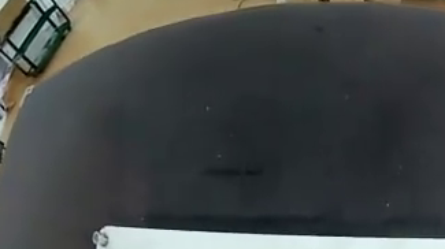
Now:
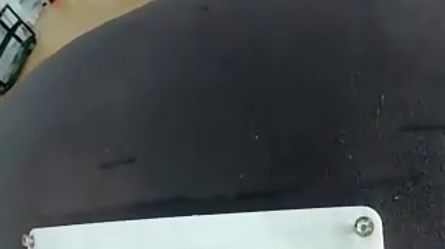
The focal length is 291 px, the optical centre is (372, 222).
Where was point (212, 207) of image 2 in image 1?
[358, 230]
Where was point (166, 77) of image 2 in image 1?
[288, 92]
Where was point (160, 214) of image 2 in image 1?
[297, 231]
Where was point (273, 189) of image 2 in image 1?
[416, 219]
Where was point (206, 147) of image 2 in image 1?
[347, 172]
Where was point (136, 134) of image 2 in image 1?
[258, 146]
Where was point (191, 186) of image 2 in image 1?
[333, 208]
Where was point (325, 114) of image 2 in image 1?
out of view
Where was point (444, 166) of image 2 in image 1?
out of view
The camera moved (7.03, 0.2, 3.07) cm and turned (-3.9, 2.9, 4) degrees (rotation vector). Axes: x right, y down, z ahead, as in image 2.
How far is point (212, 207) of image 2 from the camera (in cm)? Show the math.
Same point in image 1: (358, 230)
Lens distortion: too large to triangulate
Depth by eye ≈ 14.1 cm
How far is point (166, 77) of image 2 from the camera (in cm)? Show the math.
Same point in image 1: (288, 92)
Lens distortion: too large to triangulate
Depth by eye ≈ 14.8 cm
